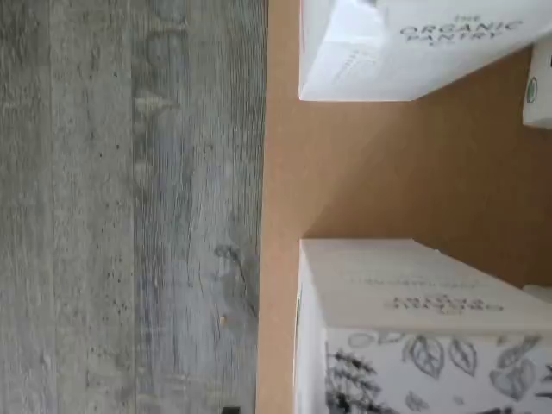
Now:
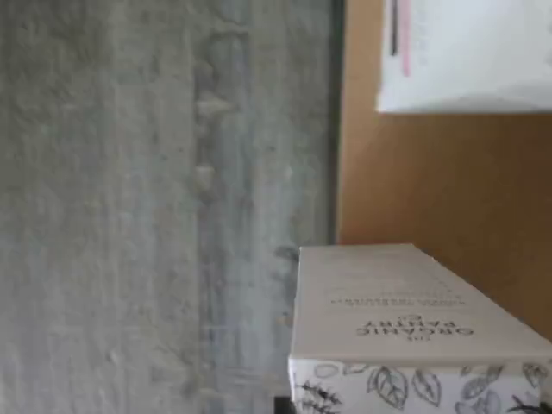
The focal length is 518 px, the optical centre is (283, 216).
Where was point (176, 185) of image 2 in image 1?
[113, 182]
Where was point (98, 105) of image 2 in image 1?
[36, 102]
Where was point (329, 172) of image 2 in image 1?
hidden
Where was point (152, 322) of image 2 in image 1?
[87, 323]
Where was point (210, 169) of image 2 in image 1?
[147, 166]
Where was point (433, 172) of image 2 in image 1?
[357, 160]
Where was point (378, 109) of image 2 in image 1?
[299, 97]
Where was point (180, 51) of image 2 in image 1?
[118, 49]
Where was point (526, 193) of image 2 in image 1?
[452, 181]
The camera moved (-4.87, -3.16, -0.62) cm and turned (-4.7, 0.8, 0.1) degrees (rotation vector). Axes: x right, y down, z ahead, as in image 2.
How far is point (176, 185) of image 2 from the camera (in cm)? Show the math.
Match in image 1: (113, 182)
Lens distortion: small
Without the rotation = (113, 182) rotated by (4.7, -0.8, -0.1) degrees = (103, 139)
Disparity in x = 103 - 176 = -73 px
Pixels from centre = 103 - 283 = -180 px
Depth = (focal length * move right - pixels from centre * move ahead) / disparity = (518 * (-4.87) - (-180) * (-0.62)) / (-73) = (-2522.66 - 111.6) / (-73) = -2634.26 / (-73) = 36.1 cm
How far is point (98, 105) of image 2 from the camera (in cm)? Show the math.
Match in image 1: (36, 102)
Lens distortion: small
Without the rotation = (36, 102) rotated by (4.7, -0.8, -0.1) degrees = (21, 56)
Disparity in x = 21 - 98 = -77 px
Pixels from centre = 21 - 283 = -262 px
Depth = (focal length * move right - pixels from centre * move ahead) / disparity = (518 * (-4.87) - (-262) * (-0.62)) / (-77) = (-2522.66 - 162.44) / (-77) = -2685.1 / (-77) = 34.9 cm
